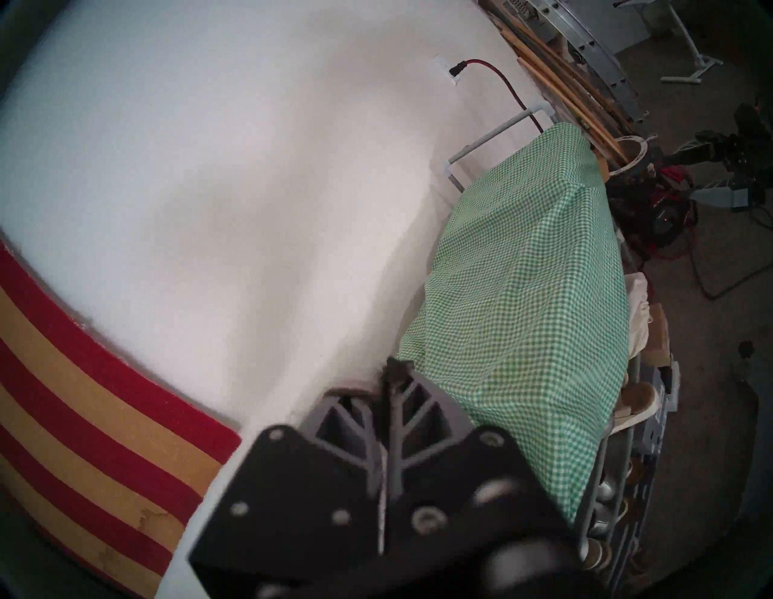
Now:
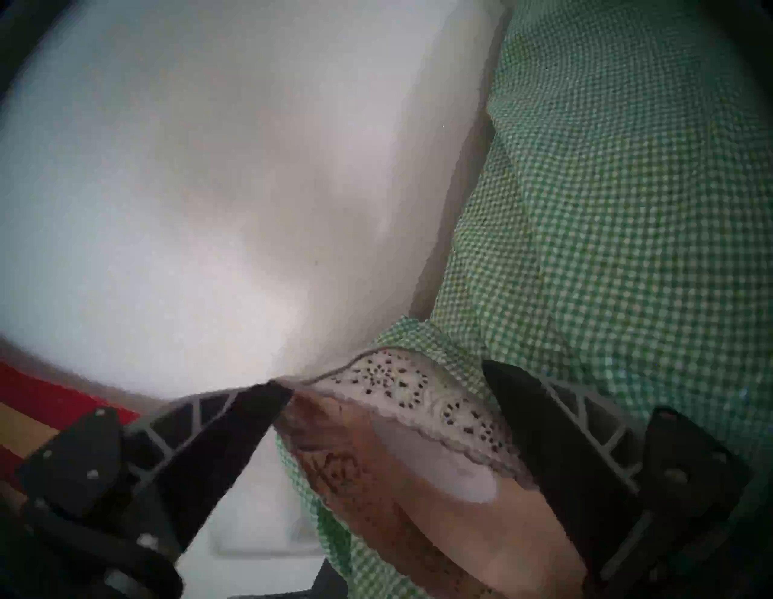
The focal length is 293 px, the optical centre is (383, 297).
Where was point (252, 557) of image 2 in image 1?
hidden
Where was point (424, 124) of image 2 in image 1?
[391, 283]
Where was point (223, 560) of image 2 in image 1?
hidden
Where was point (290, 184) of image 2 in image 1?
[319, 308]
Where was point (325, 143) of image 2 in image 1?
[339, 290]
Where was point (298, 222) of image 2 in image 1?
[319, 327]
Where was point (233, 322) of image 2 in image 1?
[278, 373]
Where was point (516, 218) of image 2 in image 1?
[425, 334]
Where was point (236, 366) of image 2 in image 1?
[273, 399]
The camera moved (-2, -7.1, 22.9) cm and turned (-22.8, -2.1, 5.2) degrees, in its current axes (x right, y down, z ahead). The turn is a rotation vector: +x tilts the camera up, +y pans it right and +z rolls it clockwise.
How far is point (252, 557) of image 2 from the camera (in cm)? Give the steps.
Match in image 1: hidden, so can't triangulate
Estimated depth ≈ 26.1 cm
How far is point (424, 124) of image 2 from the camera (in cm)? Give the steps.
Match in image 1: (391, 283)
Lens distortion: too large to triangulate
Estimated depth ≈ 30.1 cm
